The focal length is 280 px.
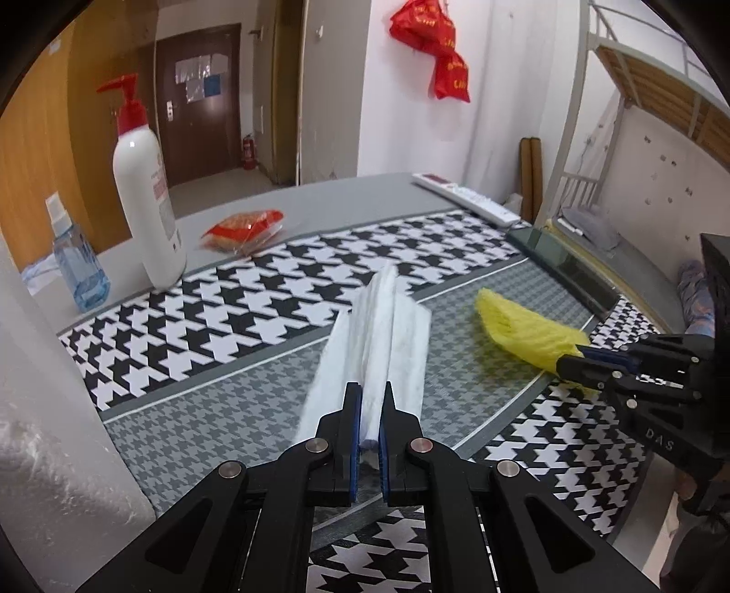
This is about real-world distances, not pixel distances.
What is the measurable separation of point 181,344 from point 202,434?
0.075m

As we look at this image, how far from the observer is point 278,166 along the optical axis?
229.7cm

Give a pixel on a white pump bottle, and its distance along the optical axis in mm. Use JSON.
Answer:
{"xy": [148, 192], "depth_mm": 154}

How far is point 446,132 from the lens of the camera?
1.253 metres

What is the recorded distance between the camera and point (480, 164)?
153.1 cm

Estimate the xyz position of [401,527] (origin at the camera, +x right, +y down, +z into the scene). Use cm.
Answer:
(1.7, 10.0, 10.6)

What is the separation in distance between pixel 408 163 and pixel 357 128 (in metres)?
0.345

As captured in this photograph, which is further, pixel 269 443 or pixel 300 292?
pixel 300 292

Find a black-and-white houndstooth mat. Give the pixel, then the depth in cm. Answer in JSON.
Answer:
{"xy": [256, 292], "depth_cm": 21.6}

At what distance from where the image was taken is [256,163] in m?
2.883

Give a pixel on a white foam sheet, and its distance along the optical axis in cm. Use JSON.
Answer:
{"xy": [374, 337], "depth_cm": 13.5}

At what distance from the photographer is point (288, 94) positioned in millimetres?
1804

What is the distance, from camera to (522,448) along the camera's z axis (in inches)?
5.35

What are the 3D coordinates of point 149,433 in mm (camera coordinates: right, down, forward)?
(-132, 70, 122)

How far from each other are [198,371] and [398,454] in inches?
5.70

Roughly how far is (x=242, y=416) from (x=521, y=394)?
175 millimetres

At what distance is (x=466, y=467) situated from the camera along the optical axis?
0.230 ft

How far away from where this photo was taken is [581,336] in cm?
16.5

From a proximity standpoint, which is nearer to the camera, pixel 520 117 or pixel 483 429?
pixel 483 429

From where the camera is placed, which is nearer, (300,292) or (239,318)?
(239,318)
